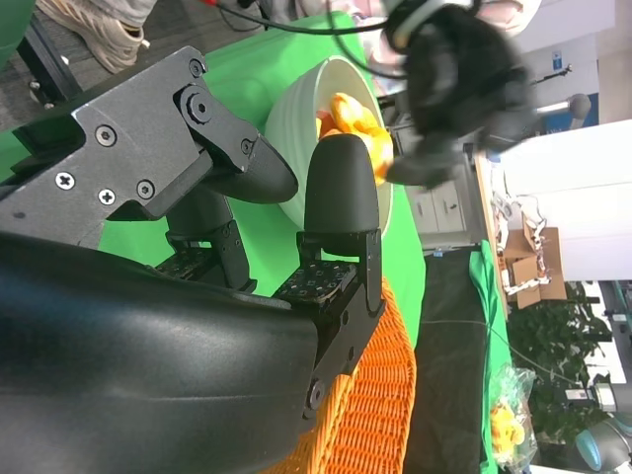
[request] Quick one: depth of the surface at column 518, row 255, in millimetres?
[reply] Estimated at 2047 mm.
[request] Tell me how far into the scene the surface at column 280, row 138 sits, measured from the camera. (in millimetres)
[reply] It's 316 mm away.
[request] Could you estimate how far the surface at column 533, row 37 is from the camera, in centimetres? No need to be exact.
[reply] About 346 cm.
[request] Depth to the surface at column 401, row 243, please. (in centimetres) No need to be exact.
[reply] I'd say 77 cm.
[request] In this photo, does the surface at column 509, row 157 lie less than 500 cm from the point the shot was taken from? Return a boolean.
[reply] True
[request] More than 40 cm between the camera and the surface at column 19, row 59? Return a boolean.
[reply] True
